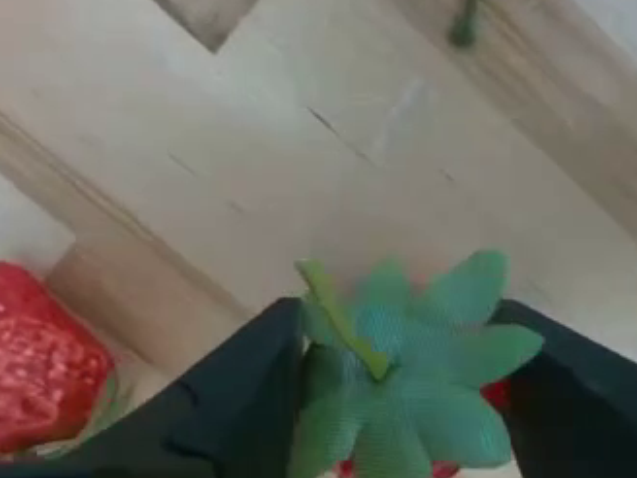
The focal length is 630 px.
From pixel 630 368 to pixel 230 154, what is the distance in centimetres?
6.9

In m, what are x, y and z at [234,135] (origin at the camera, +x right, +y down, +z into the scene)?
(-0.014, -0.018, 0.107)

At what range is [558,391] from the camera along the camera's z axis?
0.080 meters

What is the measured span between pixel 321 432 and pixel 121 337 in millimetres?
51

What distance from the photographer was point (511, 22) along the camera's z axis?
0.307ft

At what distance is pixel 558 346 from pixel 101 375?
7.6cm

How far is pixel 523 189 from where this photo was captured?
10.2 cm

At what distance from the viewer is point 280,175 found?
108 millimetres

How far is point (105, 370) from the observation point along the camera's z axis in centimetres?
11.4

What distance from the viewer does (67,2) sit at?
4.13 inches

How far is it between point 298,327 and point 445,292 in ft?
0.079

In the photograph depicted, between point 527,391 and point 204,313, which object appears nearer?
point 527,391

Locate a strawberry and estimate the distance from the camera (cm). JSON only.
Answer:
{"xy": [402, 393], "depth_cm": 9.2}

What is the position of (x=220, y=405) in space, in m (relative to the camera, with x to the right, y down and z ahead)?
(-0.010, 0.018, 0.069)

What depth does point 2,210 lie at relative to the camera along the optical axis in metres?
0.120

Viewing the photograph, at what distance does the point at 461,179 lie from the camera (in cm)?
10.3

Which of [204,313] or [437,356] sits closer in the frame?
[437,356]
